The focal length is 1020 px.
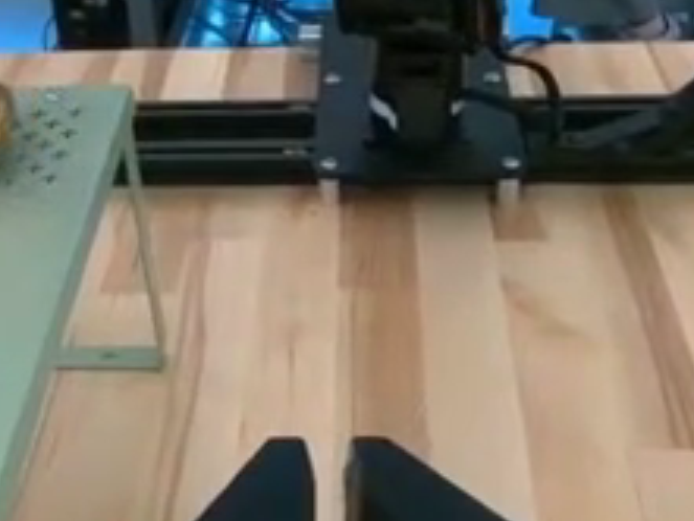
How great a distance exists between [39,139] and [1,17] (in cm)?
295.1

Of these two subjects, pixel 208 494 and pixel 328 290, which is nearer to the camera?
pixel 208 494

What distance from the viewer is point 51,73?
78.9 centimetres

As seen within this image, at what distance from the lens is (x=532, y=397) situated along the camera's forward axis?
0.506 meters

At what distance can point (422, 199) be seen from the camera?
0.643 meters

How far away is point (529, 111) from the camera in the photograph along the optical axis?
0.671 metres

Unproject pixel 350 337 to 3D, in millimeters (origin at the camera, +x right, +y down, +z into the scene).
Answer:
(0, 41, 543)

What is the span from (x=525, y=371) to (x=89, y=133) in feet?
0.819

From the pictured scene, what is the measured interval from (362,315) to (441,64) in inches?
6.38

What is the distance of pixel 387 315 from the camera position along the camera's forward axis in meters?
0.557

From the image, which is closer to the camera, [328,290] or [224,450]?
[224,450]

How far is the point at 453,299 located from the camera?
0.567 meters

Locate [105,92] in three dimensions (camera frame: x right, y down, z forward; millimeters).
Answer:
(-105, -72, 433)

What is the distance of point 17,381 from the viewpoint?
0.954 ft

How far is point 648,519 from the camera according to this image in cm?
44.7

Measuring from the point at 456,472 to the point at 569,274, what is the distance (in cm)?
16.3

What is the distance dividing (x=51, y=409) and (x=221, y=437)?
90 mm

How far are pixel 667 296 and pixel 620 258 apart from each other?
0.038 meters

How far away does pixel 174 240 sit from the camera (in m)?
0.613

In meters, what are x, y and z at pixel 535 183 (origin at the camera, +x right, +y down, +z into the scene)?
(0.116, -0.047, 0.657)
